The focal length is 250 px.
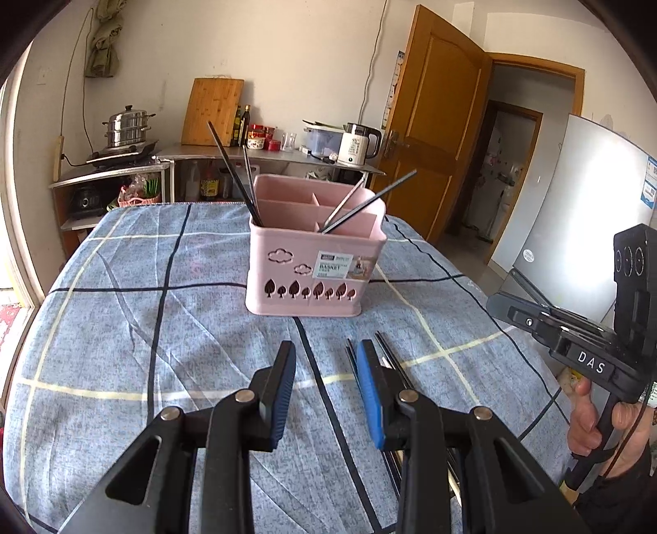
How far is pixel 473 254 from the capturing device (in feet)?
9.038

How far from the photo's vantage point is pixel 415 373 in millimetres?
259

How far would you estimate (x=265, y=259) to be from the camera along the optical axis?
252 mm

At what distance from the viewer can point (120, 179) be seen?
894 millimetres

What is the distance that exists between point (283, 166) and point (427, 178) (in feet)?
3.207

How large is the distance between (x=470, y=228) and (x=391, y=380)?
3.843 m

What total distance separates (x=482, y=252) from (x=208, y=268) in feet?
11.350

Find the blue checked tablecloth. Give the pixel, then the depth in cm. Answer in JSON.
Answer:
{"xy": [123, 312], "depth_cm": 22.7}

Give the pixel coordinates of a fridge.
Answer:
(575, 213)

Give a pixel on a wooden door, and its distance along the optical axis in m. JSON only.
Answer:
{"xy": [431, 136], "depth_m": 1.331}

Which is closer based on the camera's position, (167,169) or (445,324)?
(445,324)

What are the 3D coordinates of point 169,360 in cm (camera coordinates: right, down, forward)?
(-14.9, 7.5, 20.2)

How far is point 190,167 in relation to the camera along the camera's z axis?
1.183 m

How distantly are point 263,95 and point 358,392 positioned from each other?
161.8 cm

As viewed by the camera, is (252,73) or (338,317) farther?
(252,73)

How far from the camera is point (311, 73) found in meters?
1.179

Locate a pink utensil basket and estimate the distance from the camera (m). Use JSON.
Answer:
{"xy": [313, 263], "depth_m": 0.265}

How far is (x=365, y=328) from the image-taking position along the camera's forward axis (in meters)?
0.303

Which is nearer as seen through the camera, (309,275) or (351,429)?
(351,429)

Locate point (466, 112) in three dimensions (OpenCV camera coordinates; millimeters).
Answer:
(998, -1200, 1271)

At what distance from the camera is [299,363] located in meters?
0.242
